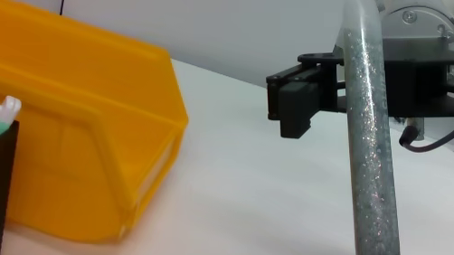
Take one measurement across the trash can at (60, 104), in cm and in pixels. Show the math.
Real size ≈ 17.3 cm
Edge pixels: (23, 225), (85, 25)
Size in pixels = √((85 - 23)² + (225 - 25)²) = 209 px
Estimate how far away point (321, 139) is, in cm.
67.5
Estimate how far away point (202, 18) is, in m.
0.806
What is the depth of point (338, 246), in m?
0.492
